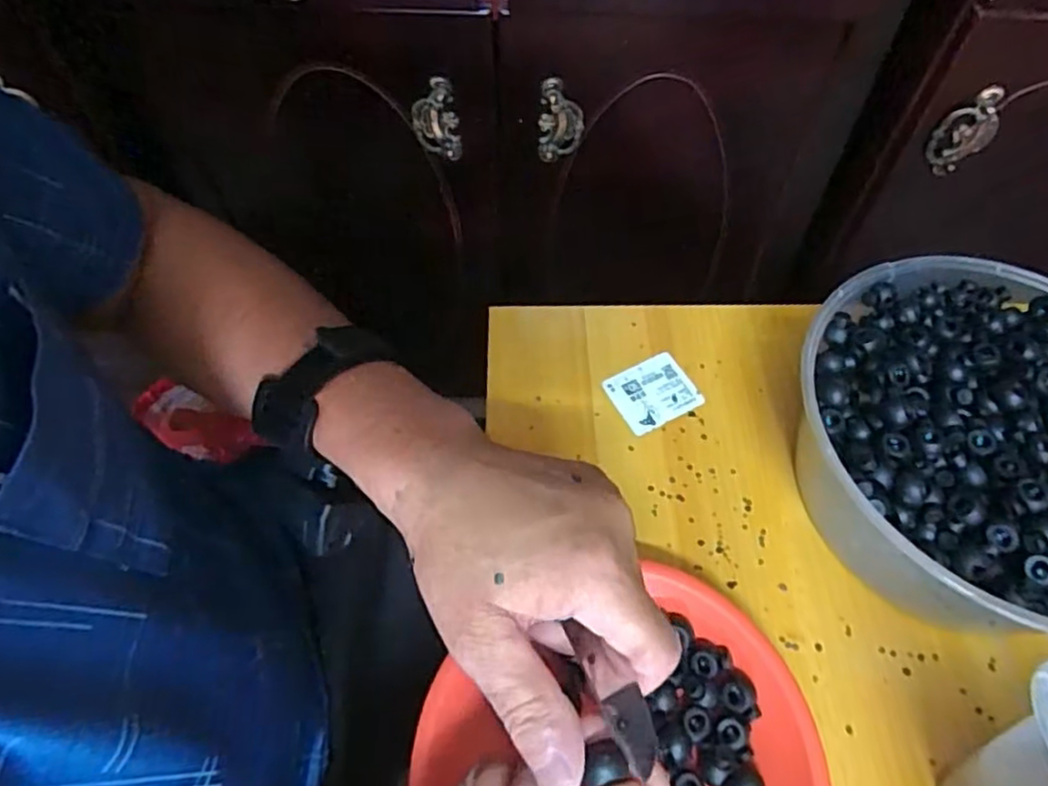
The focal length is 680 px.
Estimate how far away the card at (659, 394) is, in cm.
49.0
